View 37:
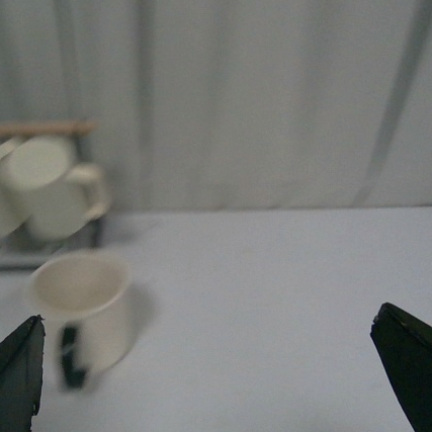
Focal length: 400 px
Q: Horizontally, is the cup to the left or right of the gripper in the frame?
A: Left.
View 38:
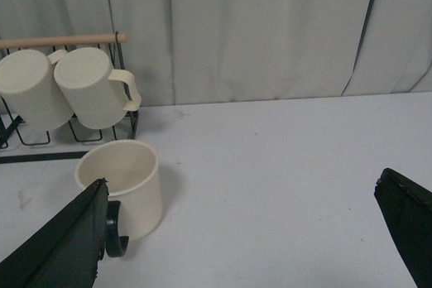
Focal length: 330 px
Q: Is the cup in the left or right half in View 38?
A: Left.
